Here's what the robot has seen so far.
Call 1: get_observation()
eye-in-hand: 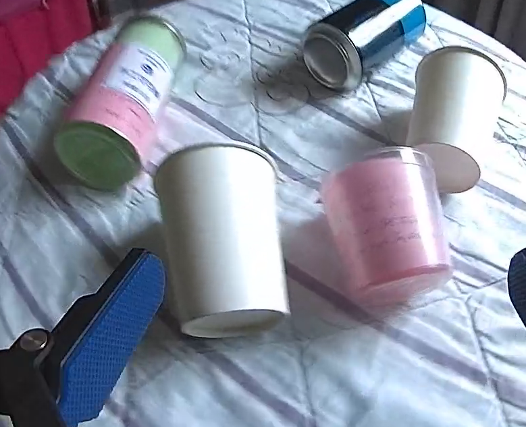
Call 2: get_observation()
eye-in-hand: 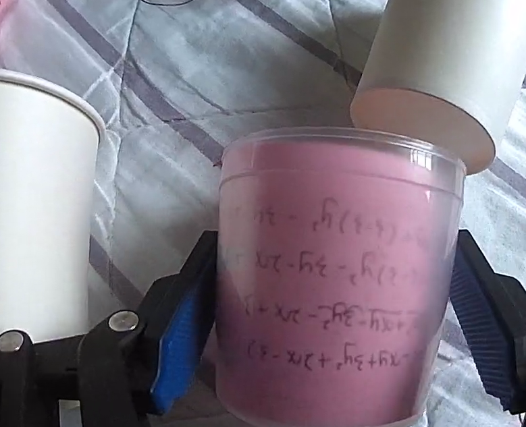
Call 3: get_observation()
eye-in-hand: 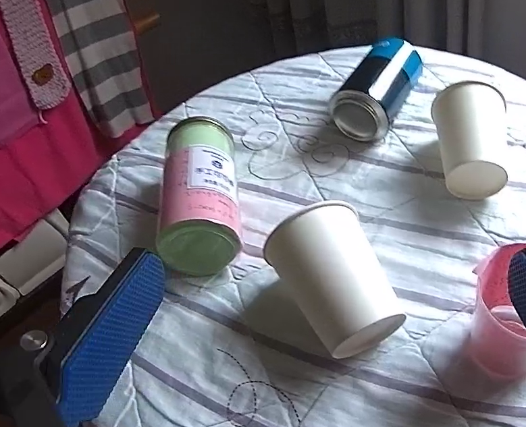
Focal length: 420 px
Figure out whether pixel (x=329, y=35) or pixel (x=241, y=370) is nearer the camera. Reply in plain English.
Pixel (x=241, y=370), I think.
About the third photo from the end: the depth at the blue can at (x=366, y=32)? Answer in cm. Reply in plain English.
Maybe 29.0 cm.
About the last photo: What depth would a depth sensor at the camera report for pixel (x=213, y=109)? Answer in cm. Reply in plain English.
Pixel (x=213, y=109) sits about 49.1 cm away.
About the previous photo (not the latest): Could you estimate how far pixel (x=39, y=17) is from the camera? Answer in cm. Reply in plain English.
Estimated at 17.5 cm.
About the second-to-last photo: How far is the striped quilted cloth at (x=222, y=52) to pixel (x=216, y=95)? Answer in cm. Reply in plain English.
Roughly 2.3 cm.
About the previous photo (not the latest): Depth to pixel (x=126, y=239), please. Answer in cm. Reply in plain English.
14.1 cm.
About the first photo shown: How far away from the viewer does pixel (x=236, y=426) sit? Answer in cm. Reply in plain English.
Roughly 18.9 cm.
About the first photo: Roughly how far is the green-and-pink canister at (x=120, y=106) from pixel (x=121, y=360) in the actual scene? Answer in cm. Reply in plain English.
About 19.0 cm apart.
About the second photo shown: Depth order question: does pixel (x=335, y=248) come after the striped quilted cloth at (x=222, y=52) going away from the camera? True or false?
false
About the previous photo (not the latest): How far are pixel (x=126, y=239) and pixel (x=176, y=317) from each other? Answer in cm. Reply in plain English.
Roughly 6.3 cm.
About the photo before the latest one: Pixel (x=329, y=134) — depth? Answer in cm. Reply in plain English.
Looks like 8.5 cm.
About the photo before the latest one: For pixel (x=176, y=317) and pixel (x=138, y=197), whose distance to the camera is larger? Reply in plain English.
Pixel (x=138, y=197), I'd say.
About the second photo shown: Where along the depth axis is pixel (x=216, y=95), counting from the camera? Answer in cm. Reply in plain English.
Approximately 16.0 cm.
